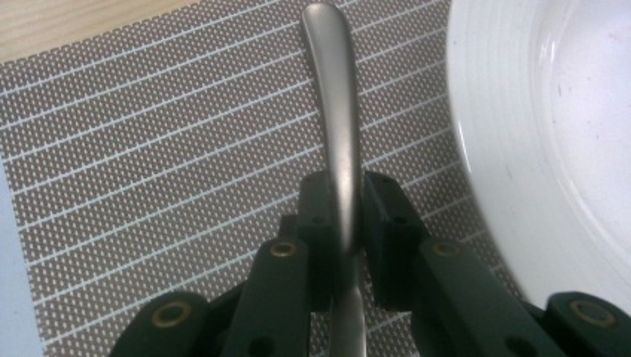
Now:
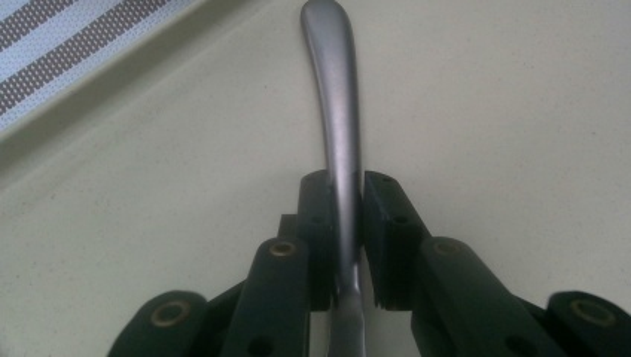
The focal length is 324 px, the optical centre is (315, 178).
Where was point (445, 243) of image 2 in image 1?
on the gripper
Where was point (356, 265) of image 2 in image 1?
moved
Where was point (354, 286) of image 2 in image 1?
moved
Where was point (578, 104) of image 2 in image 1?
out of view
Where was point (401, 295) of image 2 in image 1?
on the gripper
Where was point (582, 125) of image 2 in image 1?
out of view
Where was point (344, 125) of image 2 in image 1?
moved
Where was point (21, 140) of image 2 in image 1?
out of view
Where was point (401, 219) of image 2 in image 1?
on the gripper
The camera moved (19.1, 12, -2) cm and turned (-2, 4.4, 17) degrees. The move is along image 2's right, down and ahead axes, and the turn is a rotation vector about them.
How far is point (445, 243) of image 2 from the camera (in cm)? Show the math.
In image 1: it moves with the camera, so can't triangulate
Depth: about 7.2 cm
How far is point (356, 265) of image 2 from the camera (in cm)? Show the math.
In image 1: it moved, so can't triangulate
Depth: about 9.1 cm
